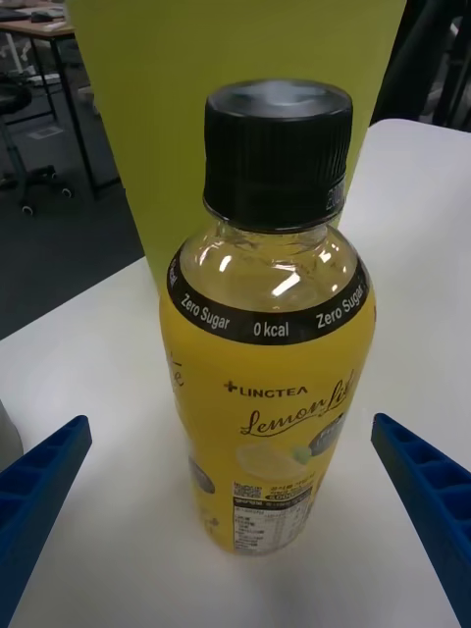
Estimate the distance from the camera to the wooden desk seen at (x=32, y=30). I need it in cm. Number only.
150
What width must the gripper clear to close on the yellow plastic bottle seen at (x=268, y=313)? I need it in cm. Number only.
6
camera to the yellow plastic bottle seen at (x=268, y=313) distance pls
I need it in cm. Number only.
9
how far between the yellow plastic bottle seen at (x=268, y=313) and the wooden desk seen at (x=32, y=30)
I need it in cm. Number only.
197
